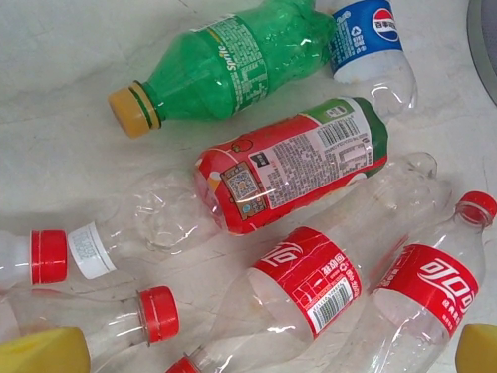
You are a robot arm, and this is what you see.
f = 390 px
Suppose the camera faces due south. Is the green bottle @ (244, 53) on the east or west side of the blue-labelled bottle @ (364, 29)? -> east
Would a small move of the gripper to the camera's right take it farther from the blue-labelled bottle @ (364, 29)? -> no
